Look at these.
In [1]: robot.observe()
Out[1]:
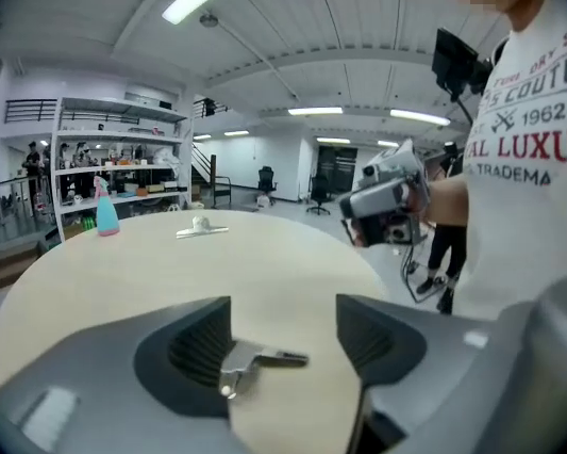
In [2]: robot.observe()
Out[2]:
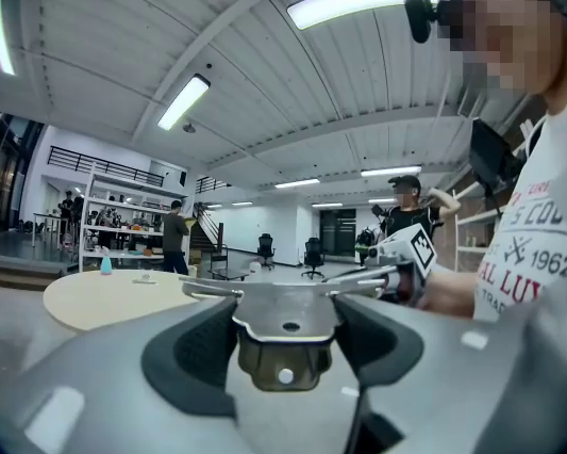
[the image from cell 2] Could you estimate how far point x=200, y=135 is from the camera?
approximately 240.8 centimetres
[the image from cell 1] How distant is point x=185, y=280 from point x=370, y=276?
approximately 40.7 centimetres
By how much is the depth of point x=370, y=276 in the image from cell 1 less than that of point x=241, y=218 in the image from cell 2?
574.1 centimetres
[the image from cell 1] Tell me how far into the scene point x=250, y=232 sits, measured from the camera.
approximately 54.9 centimetres
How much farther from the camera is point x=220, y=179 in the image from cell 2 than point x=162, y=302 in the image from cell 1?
387.0 centimetres
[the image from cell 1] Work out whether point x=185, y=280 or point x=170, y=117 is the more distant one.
point x=170, y=117
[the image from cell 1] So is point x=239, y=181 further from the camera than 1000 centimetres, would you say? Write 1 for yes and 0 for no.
0
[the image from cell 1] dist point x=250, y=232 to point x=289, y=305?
approximately 33.5 centimetres
